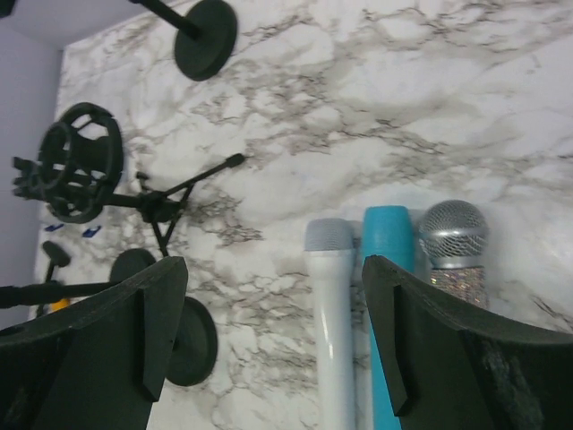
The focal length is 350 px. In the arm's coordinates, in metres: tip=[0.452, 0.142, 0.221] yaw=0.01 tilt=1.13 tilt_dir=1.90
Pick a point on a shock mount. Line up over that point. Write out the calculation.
Shock mount: pixel (81, 161)
Going straight down, the gripper lands at: (406, 267)
Gap right in the picture ≈ -0.169 m
Gap up in the picture ≈ 0.077 m
Picture right, in the arm's axes = (cos(yaw), sin(yaw)) = (cos(0.01), sin(0.01)) = (1.000, 0.010)
Picture up, in the arm's axes = (-sin(yaw), cos(yaw)) = (-0.010, 1.000)
Move = gap right * picture right + gap up * picture up = -0.169 * (1.000, 0.010) + 0.077 * (-0.010, 1.000) = (-0.170, 0.075) m
New position = tip + move = (0.452, 0.142) + (-0.170, 0.075) = (0.282, 0.217) m
Distance to move = sqrt((-0.170)^2 + 0.075^2) = 0.186 m
Already lined up (within 0.02 m)? 0.186 >= 0.02, so no
